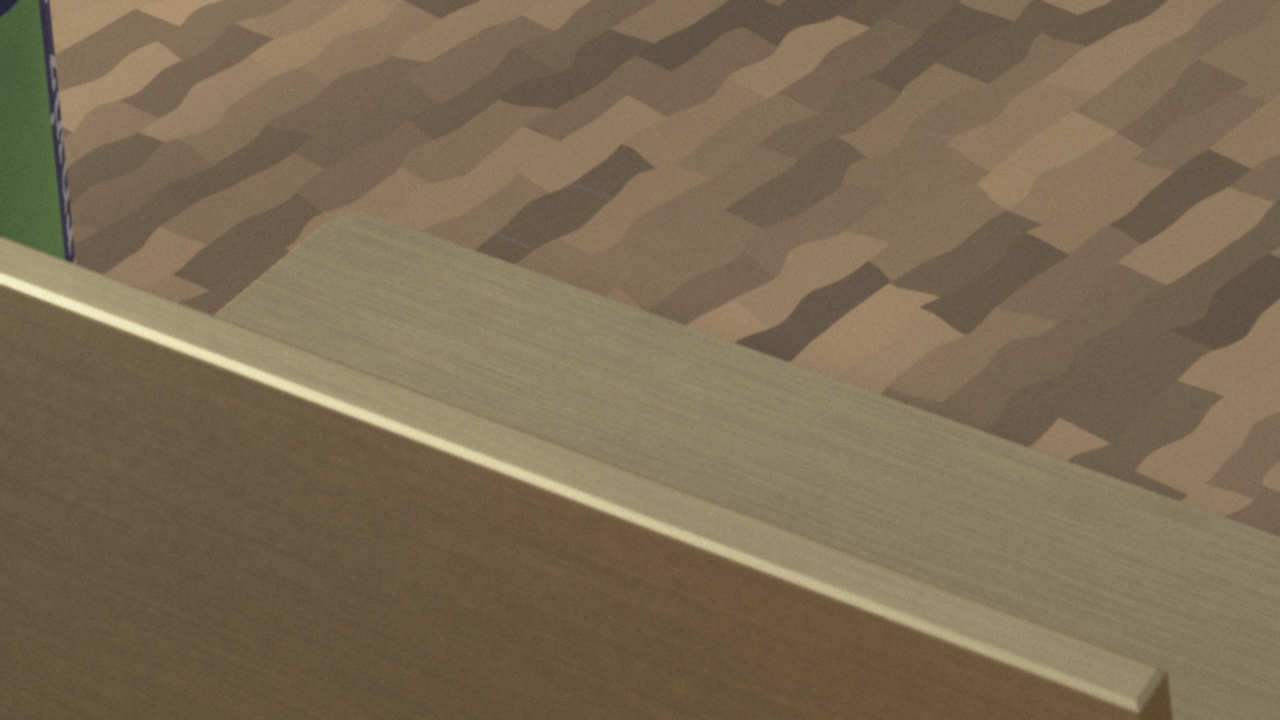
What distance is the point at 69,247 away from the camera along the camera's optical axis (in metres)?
1.091

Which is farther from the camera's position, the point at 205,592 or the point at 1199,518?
the point at 1199,518

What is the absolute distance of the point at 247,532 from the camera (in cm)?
79.9

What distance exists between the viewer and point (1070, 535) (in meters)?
1.060

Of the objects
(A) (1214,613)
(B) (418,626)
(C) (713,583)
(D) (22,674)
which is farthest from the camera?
(A) (1214,613)

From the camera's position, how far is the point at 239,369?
0.766 meters

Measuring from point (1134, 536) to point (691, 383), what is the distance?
0.344 ft

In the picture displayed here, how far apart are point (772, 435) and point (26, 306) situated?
327 millimetres

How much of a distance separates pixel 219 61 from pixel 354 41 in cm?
3.2

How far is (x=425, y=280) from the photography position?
1138mm

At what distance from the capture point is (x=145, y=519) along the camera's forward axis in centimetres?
81.4

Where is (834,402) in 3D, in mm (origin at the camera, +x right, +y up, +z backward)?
(41, -9, -1099)

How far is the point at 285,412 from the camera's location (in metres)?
0.766

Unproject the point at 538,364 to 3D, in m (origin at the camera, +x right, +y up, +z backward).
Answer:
(-0.022, -0.001, -1.112)

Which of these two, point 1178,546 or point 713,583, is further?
point 1178,546

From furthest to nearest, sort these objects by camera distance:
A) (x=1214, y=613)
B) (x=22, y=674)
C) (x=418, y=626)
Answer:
(x=1214, y=613) > (x=22, y=674) > (x=418, y=626)

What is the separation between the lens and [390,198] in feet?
3.890

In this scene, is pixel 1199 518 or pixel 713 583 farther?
pixel 1199 518

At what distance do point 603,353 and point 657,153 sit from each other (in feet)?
0.316

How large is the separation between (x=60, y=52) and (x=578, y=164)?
0.133 metres

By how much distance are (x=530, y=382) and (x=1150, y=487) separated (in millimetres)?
132

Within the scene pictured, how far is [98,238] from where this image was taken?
1.175 meters

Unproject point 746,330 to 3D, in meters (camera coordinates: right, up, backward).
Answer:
(0.023, 0.006, -1.141)
